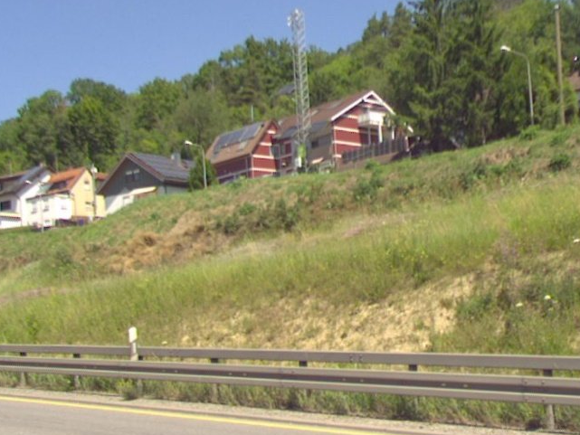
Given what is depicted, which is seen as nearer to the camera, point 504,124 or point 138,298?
point 138,298

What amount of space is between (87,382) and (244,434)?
677cm

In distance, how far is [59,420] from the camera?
1322 cm

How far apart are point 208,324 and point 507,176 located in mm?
22117

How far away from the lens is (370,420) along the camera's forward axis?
11.8 metres

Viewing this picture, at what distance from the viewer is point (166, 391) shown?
1519 cm

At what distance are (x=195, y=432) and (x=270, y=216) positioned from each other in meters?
39.6

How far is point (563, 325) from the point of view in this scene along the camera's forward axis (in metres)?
15.1

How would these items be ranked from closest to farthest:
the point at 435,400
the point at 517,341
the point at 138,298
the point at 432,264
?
the point at 435,400 < the point at 517,341 < the point at 432,264 < the point at 138,298

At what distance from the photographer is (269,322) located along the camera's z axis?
20280mm

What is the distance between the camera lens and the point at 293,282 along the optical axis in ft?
70.2

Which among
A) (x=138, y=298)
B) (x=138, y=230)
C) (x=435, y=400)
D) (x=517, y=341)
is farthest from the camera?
(x=138, y=230)

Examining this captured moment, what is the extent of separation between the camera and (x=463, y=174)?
42.3 m

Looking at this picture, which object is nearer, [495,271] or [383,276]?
[495,271]

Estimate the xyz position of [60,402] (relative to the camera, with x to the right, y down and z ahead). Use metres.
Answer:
(-3.98, 3.15, 15.79)

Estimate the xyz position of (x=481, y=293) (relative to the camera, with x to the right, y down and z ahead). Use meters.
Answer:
(3.76, 1.44, 17.34)

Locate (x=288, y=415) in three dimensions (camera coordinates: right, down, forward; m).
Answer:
(-0.01, 2.72, 12.62)

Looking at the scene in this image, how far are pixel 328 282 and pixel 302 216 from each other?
28.9m

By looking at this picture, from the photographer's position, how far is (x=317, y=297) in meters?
20.3

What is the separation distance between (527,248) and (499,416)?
7.30 metres

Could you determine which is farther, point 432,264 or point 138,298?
point 138,298

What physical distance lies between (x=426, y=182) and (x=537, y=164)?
23.0 ft

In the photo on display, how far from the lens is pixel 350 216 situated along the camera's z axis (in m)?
48.0
